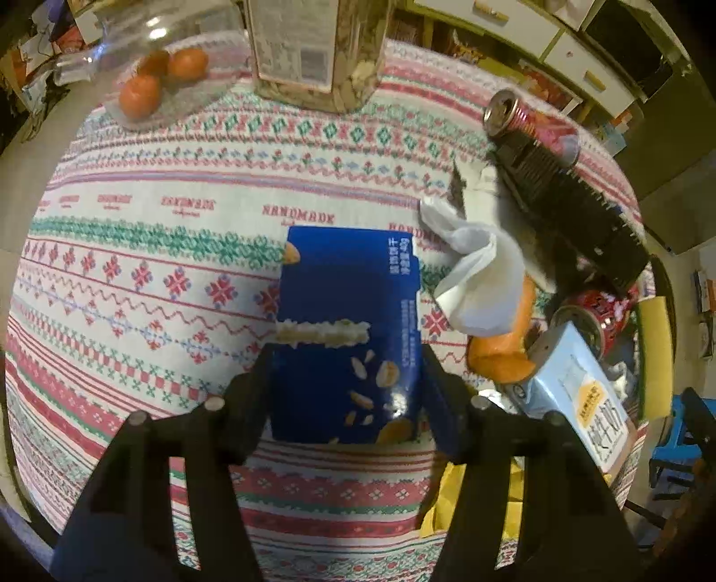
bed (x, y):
not visible
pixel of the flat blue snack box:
(349, 314)
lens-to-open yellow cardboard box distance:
no open yellow cardboard box in this image
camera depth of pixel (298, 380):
9.8 centimetres
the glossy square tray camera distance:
not in this picture
